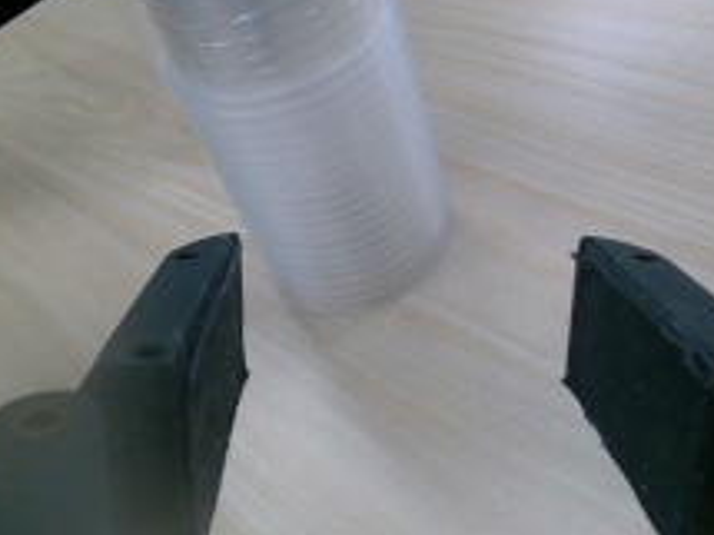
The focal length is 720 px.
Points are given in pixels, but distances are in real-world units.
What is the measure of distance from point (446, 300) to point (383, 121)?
6.8cm

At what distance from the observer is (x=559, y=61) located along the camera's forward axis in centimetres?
30.9

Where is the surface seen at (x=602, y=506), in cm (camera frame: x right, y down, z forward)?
(6.2, 6.0, 18.5)

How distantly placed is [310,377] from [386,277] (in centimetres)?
4.1

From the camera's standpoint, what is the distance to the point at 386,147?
0.690 feet

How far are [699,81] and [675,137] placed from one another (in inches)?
1.34

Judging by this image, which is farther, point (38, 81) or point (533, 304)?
point (38, 81)

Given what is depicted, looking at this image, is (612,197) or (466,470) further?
(612,197)

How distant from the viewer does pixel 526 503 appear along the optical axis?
7.50 inches

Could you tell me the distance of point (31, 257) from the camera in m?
0.322

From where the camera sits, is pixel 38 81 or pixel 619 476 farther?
pixel 38 81

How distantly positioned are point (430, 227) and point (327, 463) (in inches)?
3.27

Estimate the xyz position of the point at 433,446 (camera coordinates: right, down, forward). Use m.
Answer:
(0.022, 0.051, 0.208)

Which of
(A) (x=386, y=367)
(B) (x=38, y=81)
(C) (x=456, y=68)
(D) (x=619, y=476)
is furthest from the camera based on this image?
(B) (x=38, y=81)

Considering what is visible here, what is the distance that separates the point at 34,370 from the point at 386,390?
140mm

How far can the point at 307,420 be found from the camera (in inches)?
8.88

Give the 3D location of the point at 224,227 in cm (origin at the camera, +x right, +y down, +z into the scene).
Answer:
(-5.5, -1.7, 29.7)

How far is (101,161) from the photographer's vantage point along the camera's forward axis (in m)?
0.359

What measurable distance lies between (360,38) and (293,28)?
1.9cm

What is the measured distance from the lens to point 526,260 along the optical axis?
24.3 centimetres

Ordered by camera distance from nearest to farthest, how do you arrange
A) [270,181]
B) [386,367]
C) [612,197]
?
[270,181] < [386,367] < [612,197]

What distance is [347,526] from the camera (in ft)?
0.655

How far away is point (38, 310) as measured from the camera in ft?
0.969
